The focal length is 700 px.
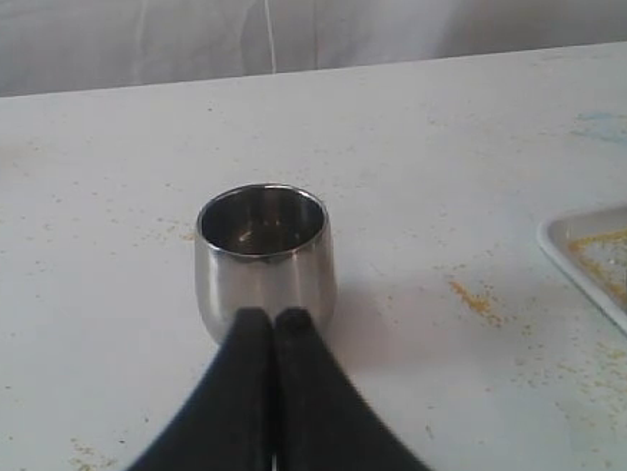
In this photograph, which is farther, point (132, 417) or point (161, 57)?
point (161, 57)

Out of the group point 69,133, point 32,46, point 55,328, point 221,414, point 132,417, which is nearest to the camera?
point 221,414

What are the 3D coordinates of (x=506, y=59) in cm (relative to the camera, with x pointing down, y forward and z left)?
(-17.9, 72.1, -19.5)

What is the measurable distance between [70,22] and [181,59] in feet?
0.40

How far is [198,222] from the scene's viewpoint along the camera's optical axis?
0.34 meters

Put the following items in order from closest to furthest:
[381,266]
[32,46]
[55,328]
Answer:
[55,328] < [381,266] < [32,46]

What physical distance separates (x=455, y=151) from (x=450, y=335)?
214 mm

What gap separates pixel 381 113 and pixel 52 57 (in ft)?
1.24

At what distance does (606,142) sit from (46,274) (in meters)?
0.43

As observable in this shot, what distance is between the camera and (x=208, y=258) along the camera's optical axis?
0.34 m

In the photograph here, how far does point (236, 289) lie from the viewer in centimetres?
33.6

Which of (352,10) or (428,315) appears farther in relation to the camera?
(352,10)

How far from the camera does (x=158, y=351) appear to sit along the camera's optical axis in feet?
1.25

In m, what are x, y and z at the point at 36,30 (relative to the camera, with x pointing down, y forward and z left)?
(-0.219, 0.726, 0.297)

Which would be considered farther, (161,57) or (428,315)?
(161,57)

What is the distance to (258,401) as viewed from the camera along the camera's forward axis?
0.289 ft

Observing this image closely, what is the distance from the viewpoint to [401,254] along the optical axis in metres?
0.45

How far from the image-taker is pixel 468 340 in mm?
388

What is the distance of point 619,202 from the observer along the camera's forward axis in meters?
0.50

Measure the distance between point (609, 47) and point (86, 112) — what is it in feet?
1.75

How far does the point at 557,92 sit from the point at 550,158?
4.99 inches

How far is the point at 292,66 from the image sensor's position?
780 mm

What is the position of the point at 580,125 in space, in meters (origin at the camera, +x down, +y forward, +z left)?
(-0.092, 0.595, -0.219)
